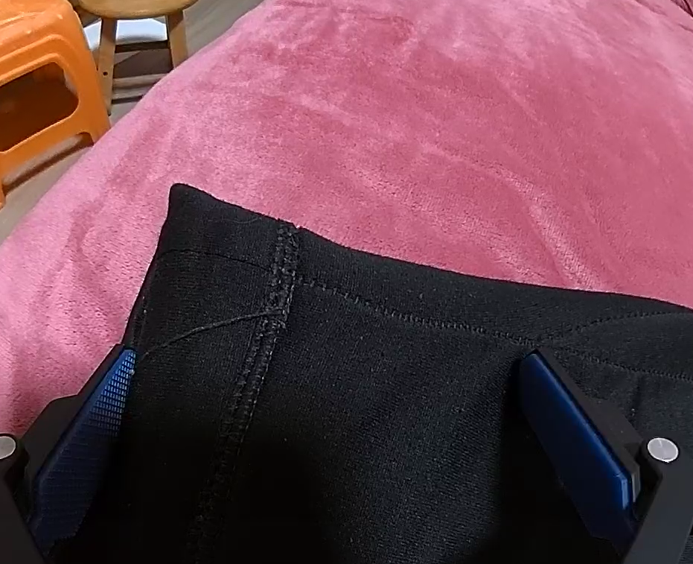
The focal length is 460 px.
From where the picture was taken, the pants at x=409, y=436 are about 10.7 cm away.
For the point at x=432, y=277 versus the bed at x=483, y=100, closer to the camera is the point at x=432, y=277.
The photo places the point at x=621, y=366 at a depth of 12.7 cm.
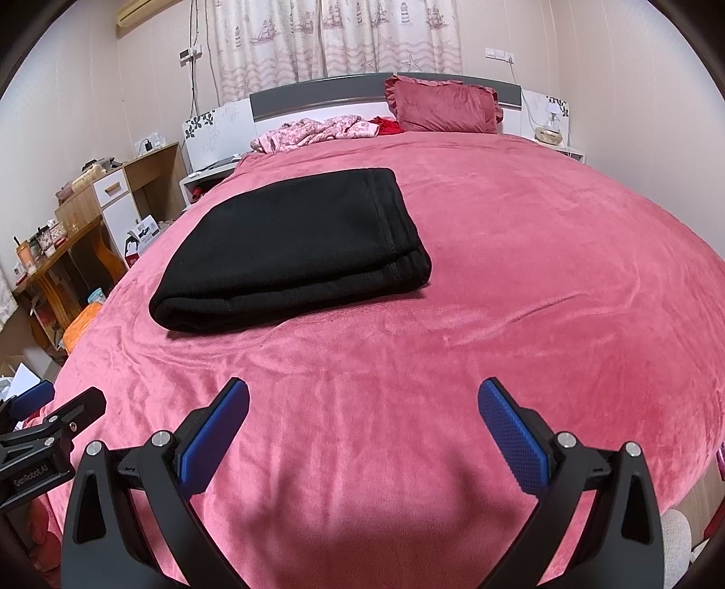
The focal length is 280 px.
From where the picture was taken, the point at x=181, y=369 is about 22.3 cm away.
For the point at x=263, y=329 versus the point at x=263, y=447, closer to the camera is the point at x=263, y=447.
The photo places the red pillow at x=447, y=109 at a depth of 130.1 cm.
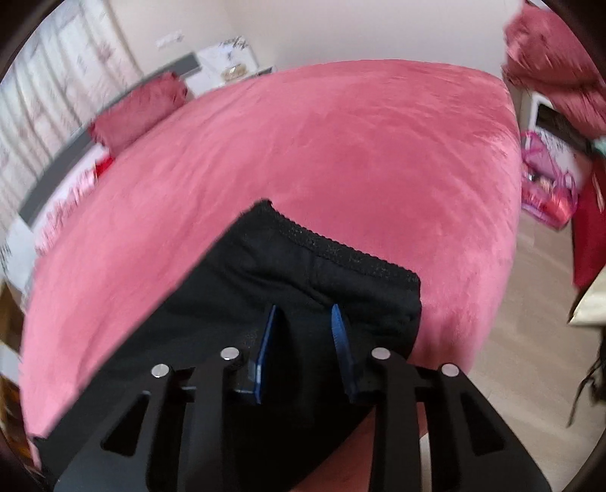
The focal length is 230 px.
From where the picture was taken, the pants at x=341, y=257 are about 13.2 cm away.
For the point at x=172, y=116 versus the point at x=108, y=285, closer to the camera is the point at x=108, y=285.
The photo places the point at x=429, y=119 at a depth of 24.3 cm.
